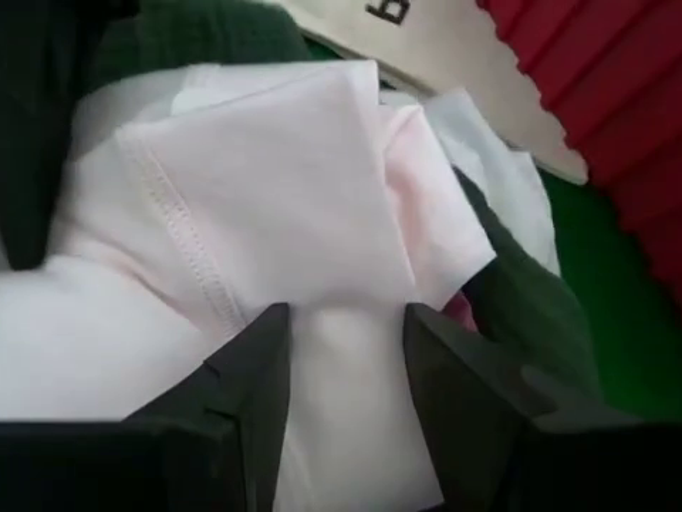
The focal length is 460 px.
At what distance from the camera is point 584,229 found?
0.297 meters

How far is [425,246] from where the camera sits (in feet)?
0.375

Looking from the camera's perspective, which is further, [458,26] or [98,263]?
[458,26]

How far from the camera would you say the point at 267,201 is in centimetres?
10.4

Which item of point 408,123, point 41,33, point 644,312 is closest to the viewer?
point 41,33

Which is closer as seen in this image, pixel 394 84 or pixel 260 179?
pixel 260 179

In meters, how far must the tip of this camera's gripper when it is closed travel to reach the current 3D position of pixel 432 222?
0.035

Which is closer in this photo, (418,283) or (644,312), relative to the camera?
(418,283)

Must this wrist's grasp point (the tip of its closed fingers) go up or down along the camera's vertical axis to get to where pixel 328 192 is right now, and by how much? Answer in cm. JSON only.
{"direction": "up", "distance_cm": 3.3}

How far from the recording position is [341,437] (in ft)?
0.355

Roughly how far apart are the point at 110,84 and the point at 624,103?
0.276 meters

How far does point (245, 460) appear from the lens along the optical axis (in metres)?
0.066

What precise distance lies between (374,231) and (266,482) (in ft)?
0.186

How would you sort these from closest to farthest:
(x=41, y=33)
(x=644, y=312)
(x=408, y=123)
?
1. (x=41, y=33)
2. (x=408, y=123)
3. (x=644, y=312)

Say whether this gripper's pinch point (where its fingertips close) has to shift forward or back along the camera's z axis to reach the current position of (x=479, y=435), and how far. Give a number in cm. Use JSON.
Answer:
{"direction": "back", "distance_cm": 3.8}

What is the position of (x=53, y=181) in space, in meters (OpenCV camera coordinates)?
(-0.068, -0.018, 0.103)

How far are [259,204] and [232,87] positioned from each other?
0.036 meters

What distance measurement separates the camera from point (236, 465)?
61 mm

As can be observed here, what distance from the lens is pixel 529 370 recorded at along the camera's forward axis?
75mm

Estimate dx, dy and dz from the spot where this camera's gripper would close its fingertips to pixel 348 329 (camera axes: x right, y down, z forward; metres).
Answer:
(0.001, -0.001, 0.000)

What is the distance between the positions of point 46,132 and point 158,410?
0.074 m

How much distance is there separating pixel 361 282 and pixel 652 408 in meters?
0.236

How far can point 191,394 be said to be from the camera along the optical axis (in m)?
0.064

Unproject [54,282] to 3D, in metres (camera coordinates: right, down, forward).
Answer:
(-0.065, 0.006, 0.098)

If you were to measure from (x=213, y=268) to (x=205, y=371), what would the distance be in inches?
1.47

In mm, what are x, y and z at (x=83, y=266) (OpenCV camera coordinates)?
(-60, 2, 101)

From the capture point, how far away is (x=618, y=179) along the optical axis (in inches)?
11.63
